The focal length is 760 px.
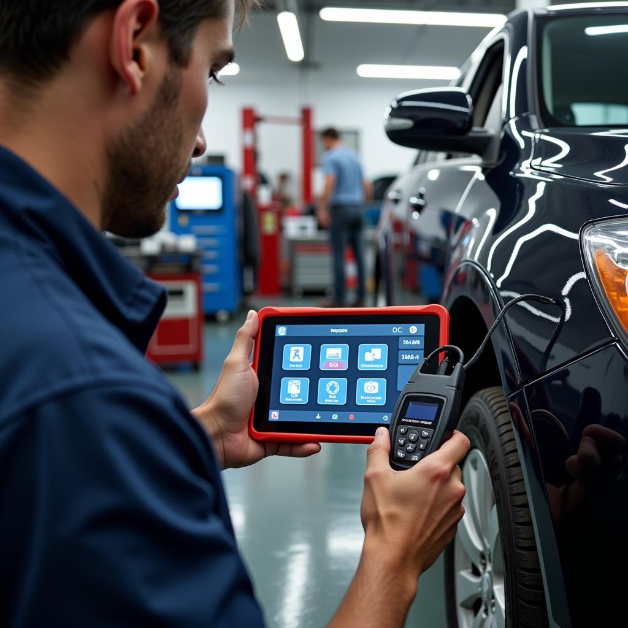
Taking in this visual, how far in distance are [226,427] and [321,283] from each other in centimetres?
841

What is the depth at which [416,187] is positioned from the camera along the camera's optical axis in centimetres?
233

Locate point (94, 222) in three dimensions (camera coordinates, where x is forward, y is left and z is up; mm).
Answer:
(643, 186, 77)

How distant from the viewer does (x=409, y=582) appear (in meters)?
0.74

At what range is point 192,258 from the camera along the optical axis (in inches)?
201

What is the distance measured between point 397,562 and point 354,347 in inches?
19.3

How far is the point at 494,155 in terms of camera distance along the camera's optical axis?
5.19 feet

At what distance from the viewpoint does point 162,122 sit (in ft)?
2.13

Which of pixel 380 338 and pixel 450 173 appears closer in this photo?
pixel 380 338

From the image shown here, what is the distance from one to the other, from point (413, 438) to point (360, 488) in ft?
6.22

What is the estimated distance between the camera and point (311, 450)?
47.1 inches

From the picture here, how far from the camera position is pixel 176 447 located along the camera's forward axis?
0.51 m

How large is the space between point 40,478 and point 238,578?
0.56 ft

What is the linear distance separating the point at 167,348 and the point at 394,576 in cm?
427

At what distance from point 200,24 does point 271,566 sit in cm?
168

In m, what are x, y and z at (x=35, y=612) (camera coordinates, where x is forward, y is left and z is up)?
(0.45, 0.17, -0.18)

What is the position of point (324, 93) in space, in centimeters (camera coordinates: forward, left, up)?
(1507, -21, 437)

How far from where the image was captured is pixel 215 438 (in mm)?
1186

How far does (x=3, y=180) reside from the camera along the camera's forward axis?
54cm

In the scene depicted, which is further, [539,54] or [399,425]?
[539,54]

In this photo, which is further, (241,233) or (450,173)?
(241,233)

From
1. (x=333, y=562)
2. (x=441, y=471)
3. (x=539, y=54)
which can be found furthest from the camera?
(x=333, y=562)

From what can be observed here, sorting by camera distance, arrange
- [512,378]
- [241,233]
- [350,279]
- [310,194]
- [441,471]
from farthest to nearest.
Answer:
1. [310,194]
2. [350,279]
3. [241,233]
4. [512,378]
5. [441,471]
